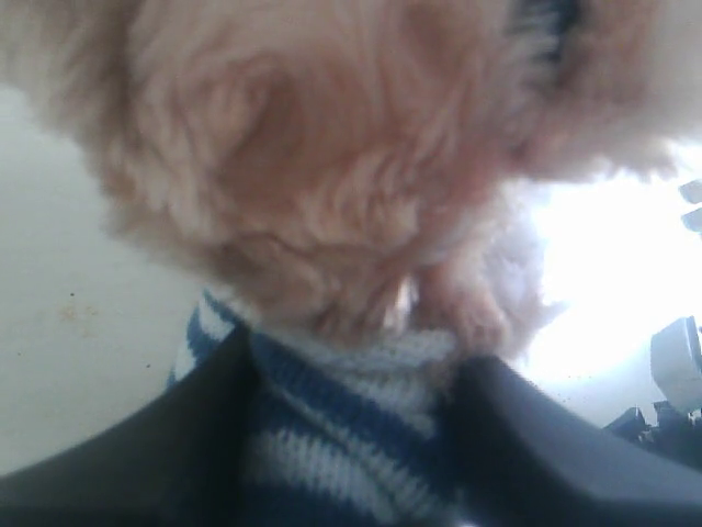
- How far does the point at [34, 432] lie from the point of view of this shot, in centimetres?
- ~21.4 cm.
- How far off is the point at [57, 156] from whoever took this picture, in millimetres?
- ~271 mm.
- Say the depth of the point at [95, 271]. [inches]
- ~10.1 in.
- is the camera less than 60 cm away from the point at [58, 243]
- Yes.
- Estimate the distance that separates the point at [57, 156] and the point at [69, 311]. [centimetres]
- ~8.2 cm.
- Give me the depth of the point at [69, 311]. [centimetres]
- ~24.1 cm.
